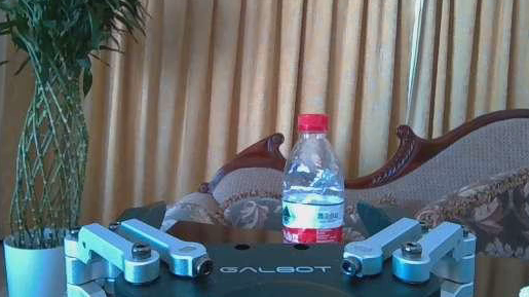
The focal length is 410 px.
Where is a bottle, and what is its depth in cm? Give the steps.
Position in the image: (314, 191)
Edge pixels: (284, 178), (342, 178)
Size in the image = 342 - 284 = 58 px
Real size: about 6.2 cm
Depth = focal length * real size / size in the image = 410 * 6.2 / 58 = 43.8 cm
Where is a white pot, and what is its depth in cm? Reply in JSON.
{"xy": [36, 269], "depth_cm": 173.6}
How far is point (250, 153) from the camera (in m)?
1.86
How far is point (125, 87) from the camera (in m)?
2.51
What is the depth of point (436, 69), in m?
2.29
